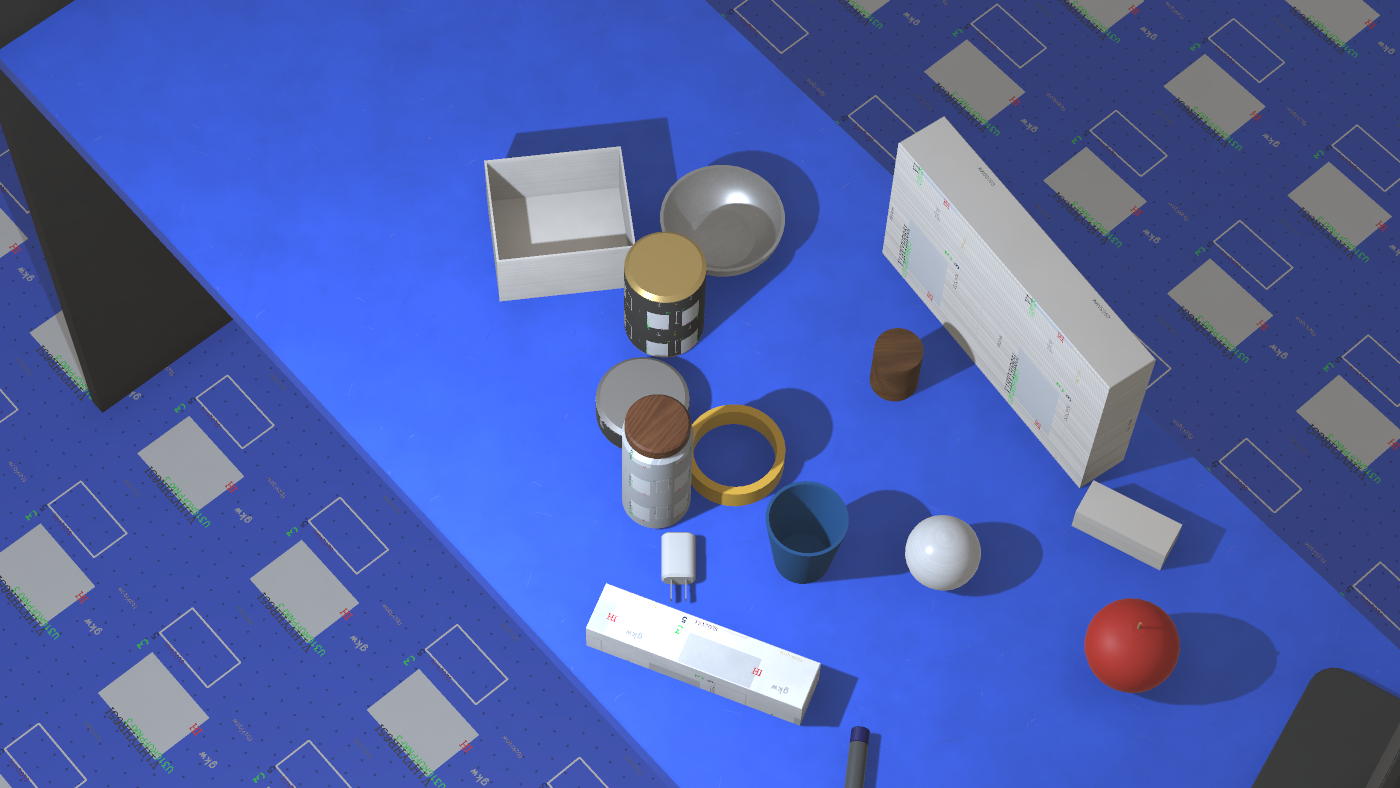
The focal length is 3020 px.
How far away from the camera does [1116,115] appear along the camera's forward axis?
149.99 inches

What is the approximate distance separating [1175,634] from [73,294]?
4.490 ft

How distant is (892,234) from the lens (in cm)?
279.9

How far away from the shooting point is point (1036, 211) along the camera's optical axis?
3740 mm

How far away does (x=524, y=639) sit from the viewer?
11.330 feet

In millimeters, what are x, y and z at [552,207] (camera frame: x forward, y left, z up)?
(2857, 140, 177)

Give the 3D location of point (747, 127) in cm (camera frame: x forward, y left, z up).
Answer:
(290.8, -4.6, 25.7)

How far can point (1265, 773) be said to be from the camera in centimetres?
259.7

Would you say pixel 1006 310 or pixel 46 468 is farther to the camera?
pixel 46 468

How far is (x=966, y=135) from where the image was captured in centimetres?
379.1

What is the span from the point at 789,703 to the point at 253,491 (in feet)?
3.715

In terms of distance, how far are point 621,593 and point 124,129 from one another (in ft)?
2.283

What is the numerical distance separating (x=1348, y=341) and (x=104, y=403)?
1.496 metres

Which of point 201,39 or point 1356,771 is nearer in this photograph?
point 1356,771

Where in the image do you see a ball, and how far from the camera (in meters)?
[943,552], 2.629 meters

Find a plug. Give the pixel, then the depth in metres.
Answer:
[678, 559], 2.668 metres

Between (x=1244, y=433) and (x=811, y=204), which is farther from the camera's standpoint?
(x=1244, y=433)

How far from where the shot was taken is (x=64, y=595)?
3.466 m

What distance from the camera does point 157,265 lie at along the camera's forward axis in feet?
11.246
